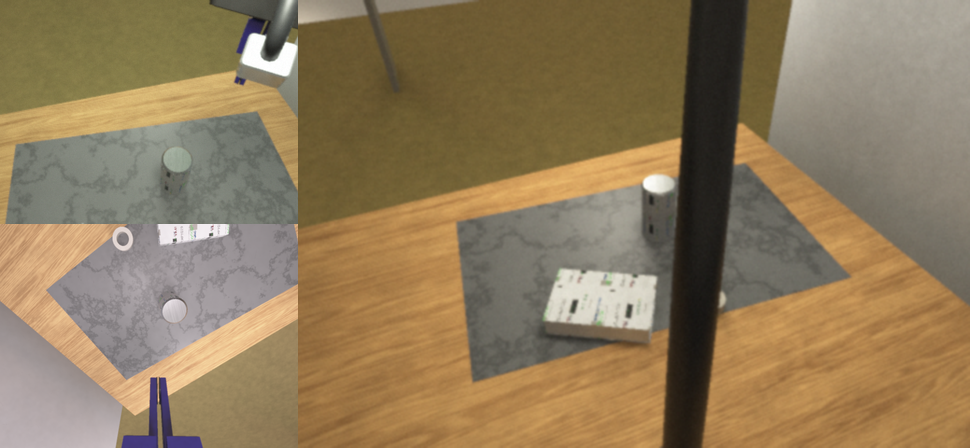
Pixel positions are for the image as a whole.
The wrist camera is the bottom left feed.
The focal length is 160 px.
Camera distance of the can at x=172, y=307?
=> 37.2 cm.
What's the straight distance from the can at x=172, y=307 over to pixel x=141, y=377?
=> 33.7 cm.
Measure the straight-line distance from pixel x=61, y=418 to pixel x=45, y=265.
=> 48.5 cm.
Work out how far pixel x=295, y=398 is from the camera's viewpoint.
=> 167.8 cm.
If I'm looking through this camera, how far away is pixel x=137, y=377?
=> 60.4 cm.
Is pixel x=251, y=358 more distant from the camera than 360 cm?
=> No.
